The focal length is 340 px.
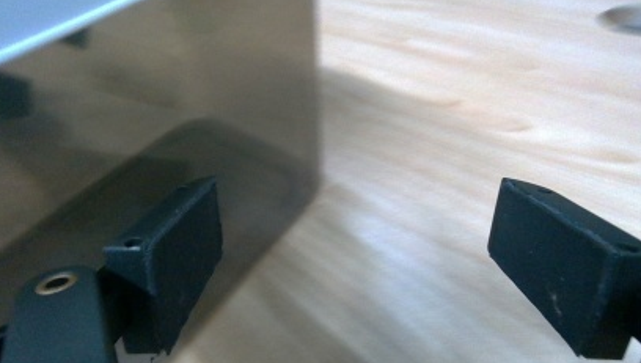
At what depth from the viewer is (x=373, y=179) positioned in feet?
0.60

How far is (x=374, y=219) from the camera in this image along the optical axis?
0.548 feet

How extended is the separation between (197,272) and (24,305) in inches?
1.28

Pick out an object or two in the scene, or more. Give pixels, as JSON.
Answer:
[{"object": "wall", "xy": [186, 87]}]

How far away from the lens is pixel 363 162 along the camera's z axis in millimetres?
193

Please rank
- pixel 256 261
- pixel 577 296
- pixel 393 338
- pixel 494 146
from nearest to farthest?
1. pixel 577 296
2. pixel 393 338
3. pixel 256 261
4. pixel 494 146

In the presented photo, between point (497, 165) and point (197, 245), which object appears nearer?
point (197, 245)

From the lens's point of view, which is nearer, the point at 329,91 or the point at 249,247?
the point at 249,247

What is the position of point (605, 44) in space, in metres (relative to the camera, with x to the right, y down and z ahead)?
(0.203, -0.097, 0.241)

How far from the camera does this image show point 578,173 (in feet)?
0.55

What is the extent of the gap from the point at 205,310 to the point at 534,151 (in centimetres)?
18.4

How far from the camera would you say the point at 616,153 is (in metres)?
0.17

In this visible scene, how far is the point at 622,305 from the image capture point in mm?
63

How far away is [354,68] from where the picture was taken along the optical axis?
26.2 centimetres

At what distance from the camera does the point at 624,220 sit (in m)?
0.15

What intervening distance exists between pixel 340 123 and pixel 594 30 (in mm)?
212

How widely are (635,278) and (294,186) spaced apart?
0.15 meters

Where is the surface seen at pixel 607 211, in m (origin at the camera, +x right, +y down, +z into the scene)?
(0.130, 0.014, 0.153)
